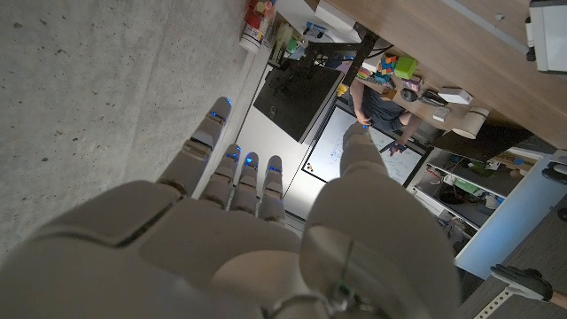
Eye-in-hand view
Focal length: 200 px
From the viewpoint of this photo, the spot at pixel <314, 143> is 223.7 centimetres away.
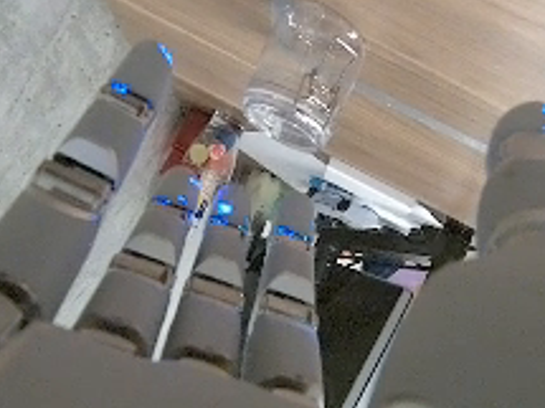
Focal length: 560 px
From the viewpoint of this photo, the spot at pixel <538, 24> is 33.0 centimetres away.
